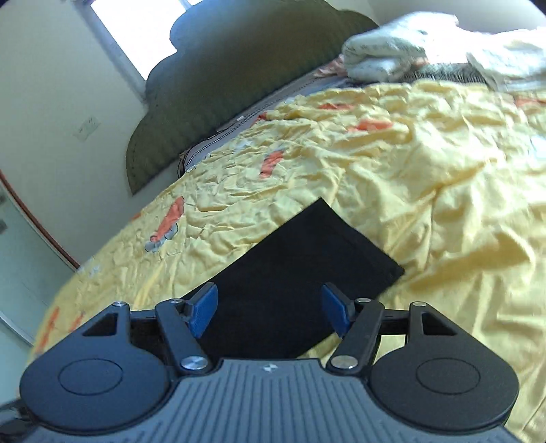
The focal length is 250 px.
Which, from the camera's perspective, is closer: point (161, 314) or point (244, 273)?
point (161, 314)

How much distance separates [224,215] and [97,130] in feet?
4.800

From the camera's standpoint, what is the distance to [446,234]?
16.3cm

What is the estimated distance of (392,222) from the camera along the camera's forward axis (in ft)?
0.653

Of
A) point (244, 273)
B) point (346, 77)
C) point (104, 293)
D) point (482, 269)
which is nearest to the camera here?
point (482, 269)

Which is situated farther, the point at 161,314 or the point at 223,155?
the point at 223,155

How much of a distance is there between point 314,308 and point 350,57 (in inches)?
34.69

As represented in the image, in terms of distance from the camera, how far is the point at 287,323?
0.203m

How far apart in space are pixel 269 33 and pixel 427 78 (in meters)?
1.303

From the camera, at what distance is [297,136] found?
488 millimetres

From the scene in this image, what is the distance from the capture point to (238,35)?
4.170 feet

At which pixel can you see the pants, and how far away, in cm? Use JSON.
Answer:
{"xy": [300, 272], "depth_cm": 23.4}

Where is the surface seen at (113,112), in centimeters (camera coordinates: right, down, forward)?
(-98.6, -73.0, 126.4)

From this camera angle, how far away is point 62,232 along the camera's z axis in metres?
1.405

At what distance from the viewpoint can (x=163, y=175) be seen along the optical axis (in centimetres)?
152.4

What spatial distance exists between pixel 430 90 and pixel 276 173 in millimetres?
355

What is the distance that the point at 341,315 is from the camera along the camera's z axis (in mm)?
96

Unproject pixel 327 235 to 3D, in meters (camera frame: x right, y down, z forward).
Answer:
(0.055, 0.007, 0.244)
